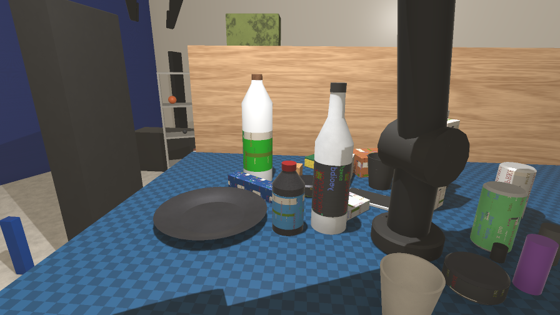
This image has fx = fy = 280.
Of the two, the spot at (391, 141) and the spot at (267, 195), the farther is the spot at (267, 195).
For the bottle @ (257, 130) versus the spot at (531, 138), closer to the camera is the bottle @ (257, 130).
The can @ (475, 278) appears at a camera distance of 16.0 in.
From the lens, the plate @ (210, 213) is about 25.3 in away.
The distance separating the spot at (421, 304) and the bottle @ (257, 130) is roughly 21.8 in.
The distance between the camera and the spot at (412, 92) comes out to 17.0 in.
